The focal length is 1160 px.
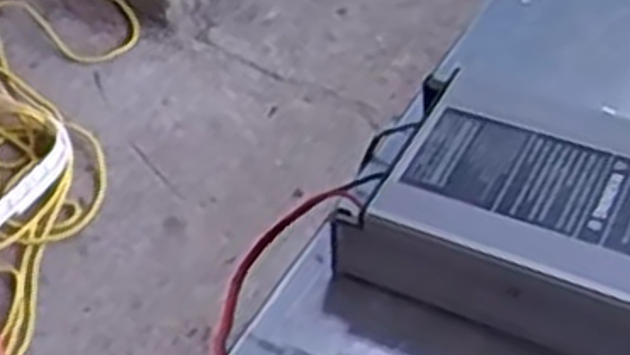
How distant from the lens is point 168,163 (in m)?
1.676

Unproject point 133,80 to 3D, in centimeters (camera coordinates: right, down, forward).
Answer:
(-28.2, -15.0, 178.7)

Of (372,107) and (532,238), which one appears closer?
(532,238)

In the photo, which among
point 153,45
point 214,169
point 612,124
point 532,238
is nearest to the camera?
point 532,238

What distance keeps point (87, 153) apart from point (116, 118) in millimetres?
100

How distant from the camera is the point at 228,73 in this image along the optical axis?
180.1 cm

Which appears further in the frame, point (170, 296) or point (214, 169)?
point (214, 169)

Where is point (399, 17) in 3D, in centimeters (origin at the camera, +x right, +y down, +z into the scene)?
(13.8, -25.9, 187.0)

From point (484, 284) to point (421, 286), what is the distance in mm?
34

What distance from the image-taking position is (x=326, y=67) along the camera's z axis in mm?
1806

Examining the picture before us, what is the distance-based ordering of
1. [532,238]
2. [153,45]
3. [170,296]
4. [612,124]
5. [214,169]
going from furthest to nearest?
[153,45]
[214,169]
[170,296]
[612,124]
[532,238]

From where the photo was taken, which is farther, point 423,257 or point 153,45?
point 153,45

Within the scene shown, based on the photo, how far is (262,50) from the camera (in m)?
1.857

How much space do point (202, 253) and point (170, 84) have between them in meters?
0.362

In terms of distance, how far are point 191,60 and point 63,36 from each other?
22.0cm

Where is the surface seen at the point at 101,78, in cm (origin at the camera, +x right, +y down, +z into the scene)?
(-33.1, -15.2, 177.7)

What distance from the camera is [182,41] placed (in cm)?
184.0

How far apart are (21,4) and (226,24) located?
341mm

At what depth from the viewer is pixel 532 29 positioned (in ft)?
2.217

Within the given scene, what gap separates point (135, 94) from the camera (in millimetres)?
1769

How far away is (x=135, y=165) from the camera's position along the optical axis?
65.44 inches

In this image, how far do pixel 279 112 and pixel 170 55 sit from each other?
225mm

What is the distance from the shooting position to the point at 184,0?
1831 millimetres
